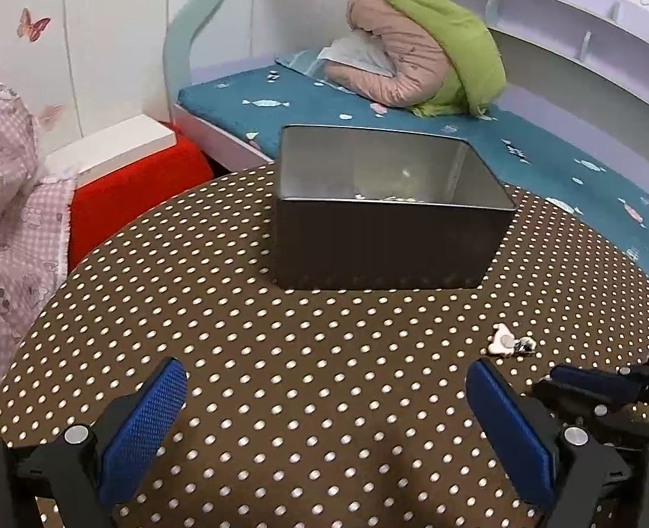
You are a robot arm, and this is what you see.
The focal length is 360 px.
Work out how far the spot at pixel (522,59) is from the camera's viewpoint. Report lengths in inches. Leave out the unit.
48.1
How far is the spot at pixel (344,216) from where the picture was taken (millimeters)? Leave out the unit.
182
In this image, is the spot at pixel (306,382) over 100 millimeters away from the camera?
Yep.
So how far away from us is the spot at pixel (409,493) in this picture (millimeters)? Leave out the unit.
137
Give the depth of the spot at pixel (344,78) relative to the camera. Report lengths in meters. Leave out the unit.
1.273
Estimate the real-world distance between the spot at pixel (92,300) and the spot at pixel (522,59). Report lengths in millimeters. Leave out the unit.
1750
